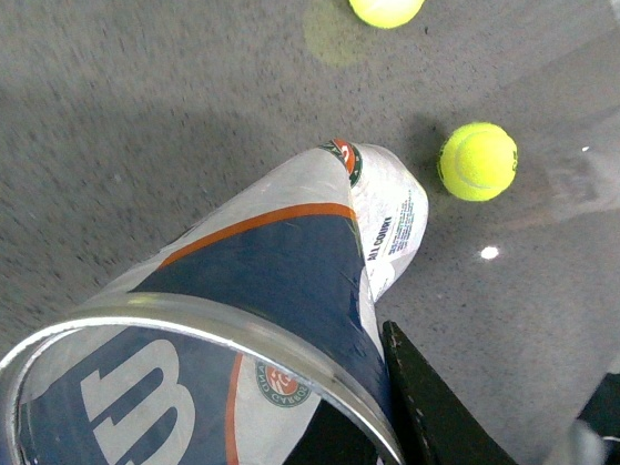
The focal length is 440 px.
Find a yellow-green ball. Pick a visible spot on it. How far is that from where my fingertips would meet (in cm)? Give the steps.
Where the fingertips would meet: at (367, 339), depth ≈ 10.2 cm
Yellow-green ball: at (478, 157), depth ≈ 36.2 cm
Forward = object depth - fingertip depth = 36.2 - 10.2 = 26.0 cm
Right of the fingertips ≈ 11.4 cm
Down from the fingertips ≈ -9.4 cm
Total distance = √(forward² + right² + down²) = √(26.0² + 11.4² + (-9.4)²) = 29.9 cm
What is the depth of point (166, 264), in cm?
8.1
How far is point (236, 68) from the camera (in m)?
0.301
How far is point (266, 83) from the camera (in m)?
0.314
